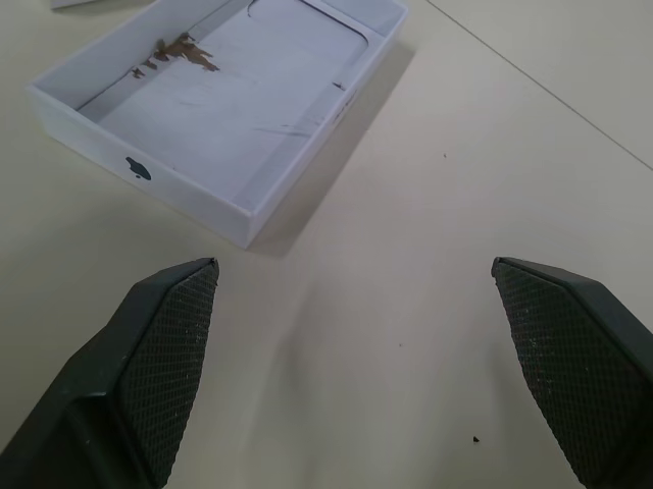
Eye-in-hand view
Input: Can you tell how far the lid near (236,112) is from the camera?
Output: Approximately 0.209 metres.
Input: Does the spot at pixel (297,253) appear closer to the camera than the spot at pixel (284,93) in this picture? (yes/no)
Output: Yes.
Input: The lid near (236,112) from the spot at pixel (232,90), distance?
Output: Approximately 0.016 metres.
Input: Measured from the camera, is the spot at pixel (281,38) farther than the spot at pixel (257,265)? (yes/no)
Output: Yes.
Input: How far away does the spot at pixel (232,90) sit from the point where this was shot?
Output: Approximately 0.215 metres.
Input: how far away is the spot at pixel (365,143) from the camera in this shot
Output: Approximately 0.224 metres.
